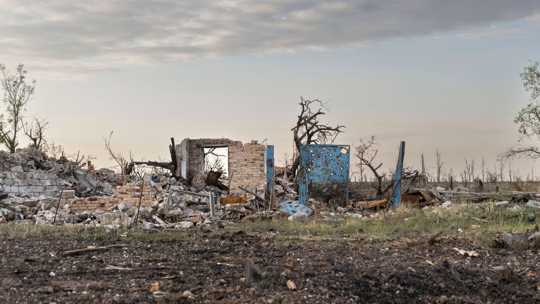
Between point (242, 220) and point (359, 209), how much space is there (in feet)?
16.5

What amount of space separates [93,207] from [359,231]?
9.60 m

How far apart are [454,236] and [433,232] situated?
0.86 metres

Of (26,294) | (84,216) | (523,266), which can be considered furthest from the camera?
(84,216)

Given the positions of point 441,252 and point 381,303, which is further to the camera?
point 441,252

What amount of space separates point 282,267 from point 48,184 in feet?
50.1

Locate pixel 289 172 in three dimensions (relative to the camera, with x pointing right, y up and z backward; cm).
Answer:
(89, -98, -2086)

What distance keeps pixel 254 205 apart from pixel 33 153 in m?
12.1

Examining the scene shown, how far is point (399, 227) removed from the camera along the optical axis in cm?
1012

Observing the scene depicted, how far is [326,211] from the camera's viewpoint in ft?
44.3

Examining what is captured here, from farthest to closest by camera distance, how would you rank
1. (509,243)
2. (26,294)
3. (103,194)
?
(103,194) → (509,243) → (26,294)

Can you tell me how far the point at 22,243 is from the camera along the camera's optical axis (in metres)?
7.50

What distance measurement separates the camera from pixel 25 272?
5.52 m

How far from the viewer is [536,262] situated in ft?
21.6

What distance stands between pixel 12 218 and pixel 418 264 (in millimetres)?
11030

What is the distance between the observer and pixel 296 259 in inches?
252

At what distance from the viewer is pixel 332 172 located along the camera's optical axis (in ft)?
50.3

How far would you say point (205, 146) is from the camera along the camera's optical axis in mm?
19906

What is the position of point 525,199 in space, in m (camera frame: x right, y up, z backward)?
(7.28, -1.36, -12.68)

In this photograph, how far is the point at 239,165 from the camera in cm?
1861

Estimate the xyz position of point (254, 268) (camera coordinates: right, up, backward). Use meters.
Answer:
(-0.18, -1.33, -5.09)

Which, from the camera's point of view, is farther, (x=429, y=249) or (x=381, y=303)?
(x=429, y=249)

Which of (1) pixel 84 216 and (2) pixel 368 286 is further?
(1) pixel 84 216
